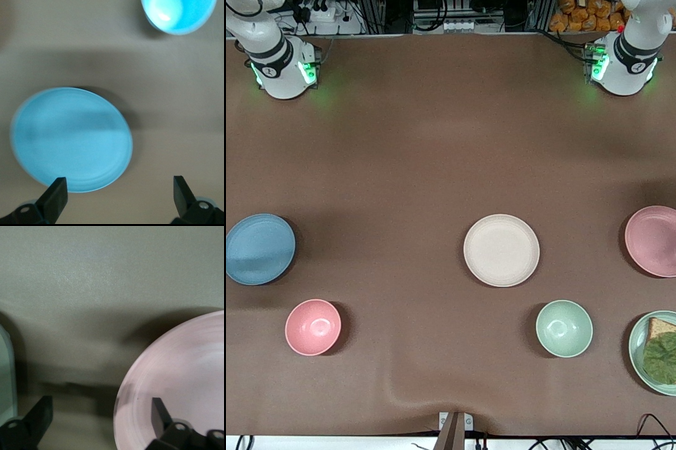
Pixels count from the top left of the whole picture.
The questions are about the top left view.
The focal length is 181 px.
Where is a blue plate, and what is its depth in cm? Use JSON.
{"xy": [71, 140], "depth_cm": 32.7}
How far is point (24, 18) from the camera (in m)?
0.261
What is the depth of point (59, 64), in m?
0.283
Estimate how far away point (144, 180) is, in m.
0.360
